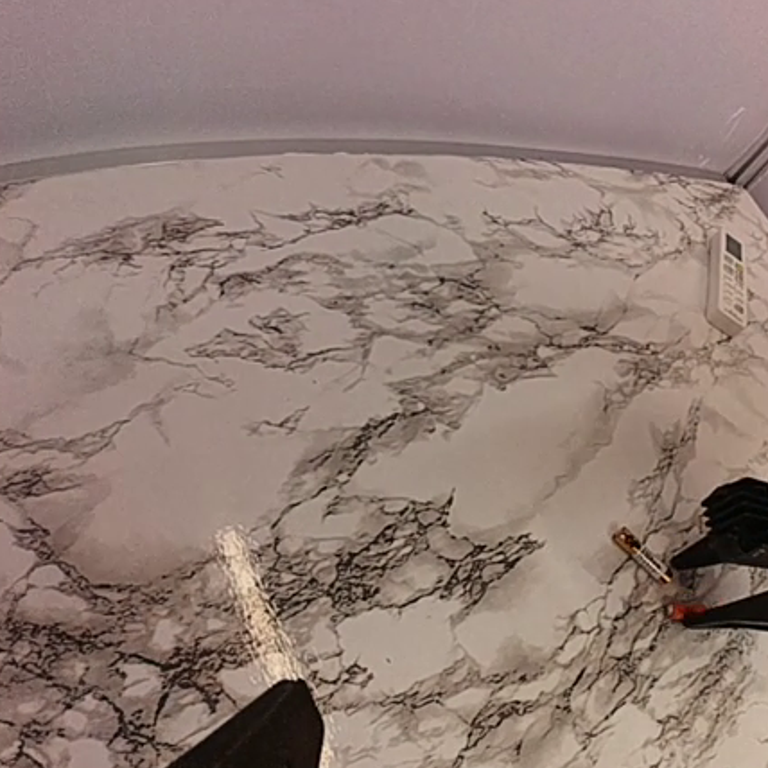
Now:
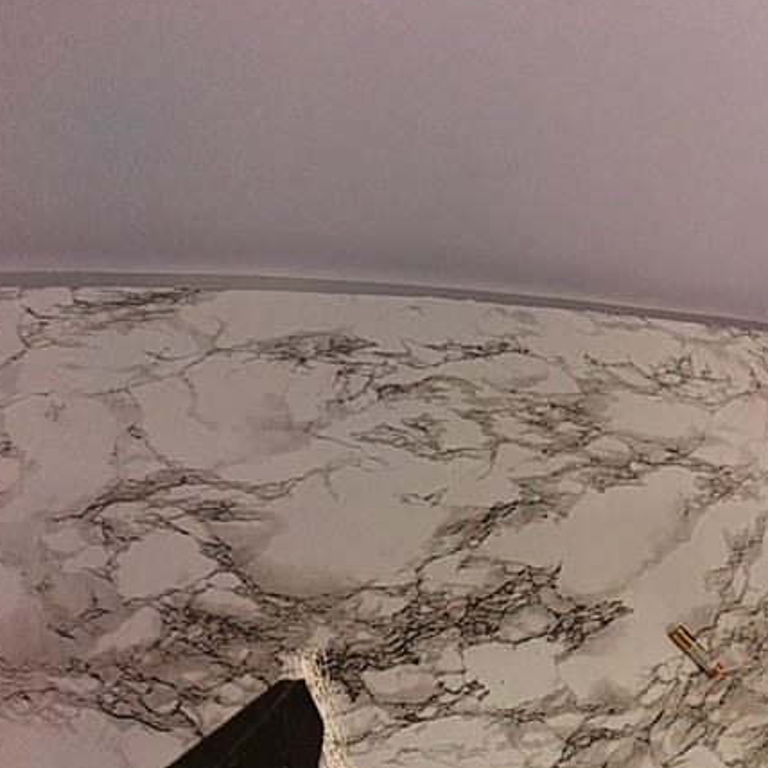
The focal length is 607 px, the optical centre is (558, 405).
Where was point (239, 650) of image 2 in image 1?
[74, 666]
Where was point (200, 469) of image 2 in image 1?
[5, 429]
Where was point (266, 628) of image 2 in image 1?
[100, 633]
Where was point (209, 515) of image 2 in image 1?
[19, 491]
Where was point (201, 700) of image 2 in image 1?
[44, 736]
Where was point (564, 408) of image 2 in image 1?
[455, 282]
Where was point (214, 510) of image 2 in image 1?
[25, 483]
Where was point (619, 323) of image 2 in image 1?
[527, 171]
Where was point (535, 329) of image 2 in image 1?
[422, 183]
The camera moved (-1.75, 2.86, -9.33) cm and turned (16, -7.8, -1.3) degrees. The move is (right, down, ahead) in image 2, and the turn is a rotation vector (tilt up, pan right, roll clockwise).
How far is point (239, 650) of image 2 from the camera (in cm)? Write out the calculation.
Same point in image 1: (74, 666)
Lens distortion: too large to triangulate
Depth by eye ≈ 26.3 cm
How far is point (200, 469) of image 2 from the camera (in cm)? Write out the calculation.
Same point in image 1: (5, 429)
Lens distortion: too large to triangulate
Depth by eye ≈ 32.2 cm
